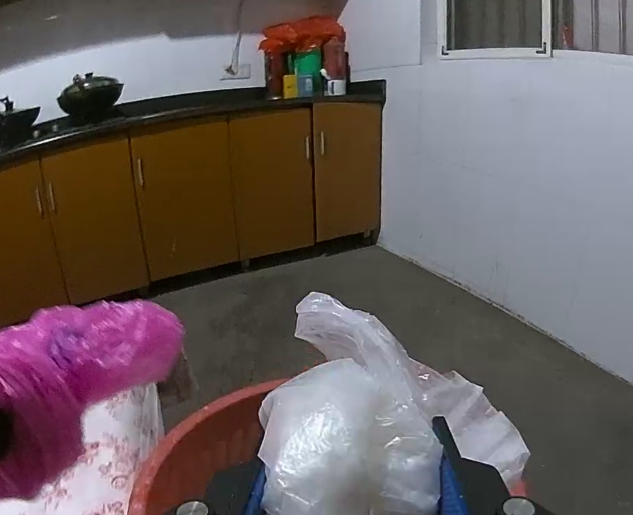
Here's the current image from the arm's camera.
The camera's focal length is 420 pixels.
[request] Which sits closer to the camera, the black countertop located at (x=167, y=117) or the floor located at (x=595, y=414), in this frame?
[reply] The floor sits closer.
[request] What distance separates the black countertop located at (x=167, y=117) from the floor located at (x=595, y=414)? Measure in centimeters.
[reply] I get 176.9 centimeters.
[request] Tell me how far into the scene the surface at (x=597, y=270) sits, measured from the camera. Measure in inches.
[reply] 42.3 inches or so.
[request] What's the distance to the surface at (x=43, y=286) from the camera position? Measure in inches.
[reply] It's about 57.6 inches away.
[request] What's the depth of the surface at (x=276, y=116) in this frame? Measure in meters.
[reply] Estimated at 1.726 meters.
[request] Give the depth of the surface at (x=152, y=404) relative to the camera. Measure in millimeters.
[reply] 389 millimeters.
